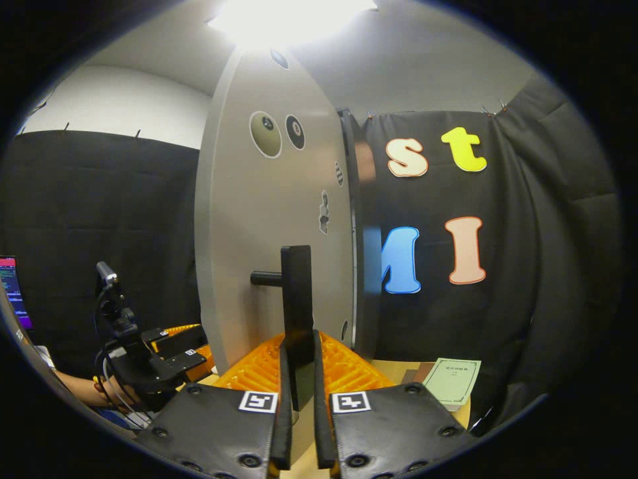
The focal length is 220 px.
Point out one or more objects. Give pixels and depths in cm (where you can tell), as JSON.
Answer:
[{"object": "lit screen", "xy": [13, 289]}, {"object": "door", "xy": [268, 220], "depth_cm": 14.5}, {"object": "pale green booklet", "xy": [452, 380], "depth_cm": 38.1}]

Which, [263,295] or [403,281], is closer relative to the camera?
[263,295]

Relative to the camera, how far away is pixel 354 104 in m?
1.035

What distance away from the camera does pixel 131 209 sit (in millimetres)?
810

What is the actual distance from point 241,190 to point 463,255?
88.3cm

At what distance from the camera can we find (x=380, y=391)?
61mm

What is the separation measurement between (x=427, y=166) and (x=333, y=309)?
0.871 m

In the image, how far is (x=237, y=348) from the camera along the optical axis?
100 millimetres

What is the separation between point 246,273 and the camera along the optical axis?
11.7 cm

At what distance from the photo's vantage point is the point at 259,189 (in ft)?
0.447

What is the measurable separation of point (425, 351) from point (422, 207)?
0.722 m

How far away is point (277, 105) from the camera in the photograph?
0.541ft

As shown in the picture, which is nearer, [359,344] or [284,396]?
[284,396]

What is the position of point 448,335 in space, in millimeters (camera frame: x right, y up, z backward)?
(568, -458, -700)

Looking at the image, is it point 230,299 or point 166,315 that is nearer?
point 230,299

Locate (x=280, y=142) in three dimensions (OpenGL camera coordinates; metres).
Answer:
(-0.033, 0.097, -0.167)

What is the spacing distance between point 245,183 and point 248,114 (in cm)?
6.4

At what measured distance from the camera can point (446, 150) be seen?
0.781m
